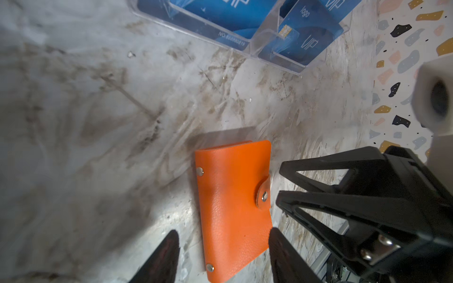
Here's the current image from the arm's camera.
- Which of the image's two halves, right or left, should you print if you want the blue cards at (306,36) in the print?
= right
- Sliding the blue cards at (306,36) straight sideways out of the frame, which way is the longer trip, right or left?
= left
